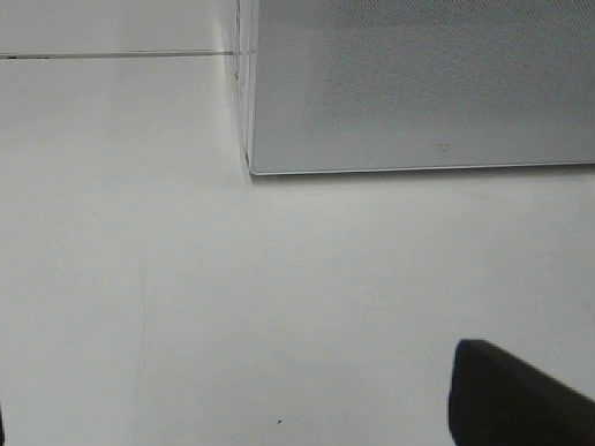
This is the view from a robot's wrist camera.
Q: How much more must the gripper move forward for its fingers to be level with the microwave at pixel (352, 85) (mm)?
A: about 391 millimeters
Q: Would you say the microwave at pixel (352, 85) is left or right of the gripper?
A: right
